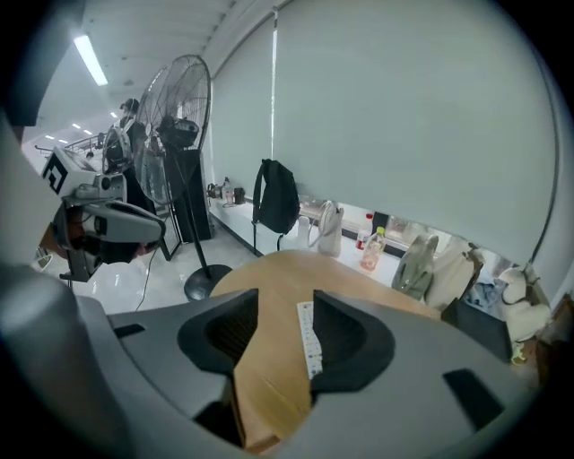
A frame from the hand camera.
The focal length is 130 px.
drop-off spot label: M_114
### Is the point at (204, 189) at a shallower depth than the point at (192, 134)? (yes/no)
No

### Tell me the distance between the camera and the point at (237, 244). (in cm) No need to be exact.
151

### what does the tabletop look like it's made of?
wood, or something wood-look

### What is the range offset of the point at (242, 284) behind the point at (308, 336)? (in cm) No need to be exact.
15

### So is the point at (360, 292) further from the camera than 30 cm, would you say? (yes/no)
Yes

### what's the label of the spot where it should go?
M_114

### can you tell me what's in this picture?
a wide fisheye view from a gripper over a wooden table, with a big standing fan on the left, a dark backpack, and bottles and bags along a ledge under pale window blinds.

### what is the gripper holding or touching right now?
a white strip is between the jaws, but it's unclear if it's gripped

